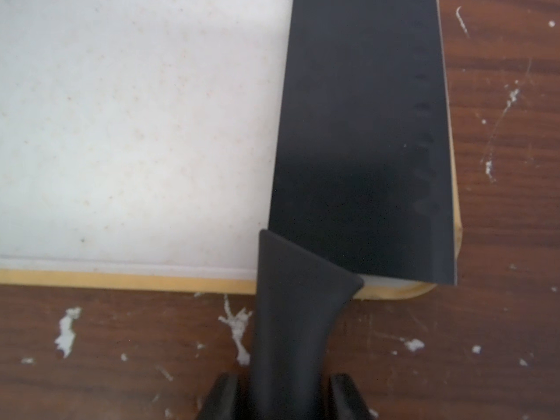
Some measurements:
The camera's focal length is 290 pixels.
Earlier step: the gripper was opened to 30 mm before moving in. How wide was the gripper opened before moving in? 30 mm
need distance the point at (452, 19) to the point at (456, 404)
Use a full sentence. The segment joining the point at (452, 19) and the point at (456, 404) has a length of 0.155 metres.
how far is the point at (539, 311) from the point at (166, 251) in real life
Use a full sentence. Between the point at (166, 251) and the point at (539, 311), the distance is 0.140 metres.
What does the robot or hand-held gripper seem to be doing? It seems to be gripping a black knife by its handle, either to pick it up or put it down.
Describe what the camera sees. A black knife with a wide blade and a black handle lies partly over a white board or tray with a yellowish edge. The surface underneath is brown with a wood-grain look and has scattered whitish marks. Dark gripper tips are visible at the bottom, around the handle.
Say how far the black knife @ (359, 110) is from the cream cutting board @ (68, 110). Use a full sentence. The black knife @ (359, 110) and the cream cutting board @ (68, 110) are 0.115 metres apart.
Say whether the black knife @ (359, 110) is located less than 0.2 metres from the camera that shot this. Yes.
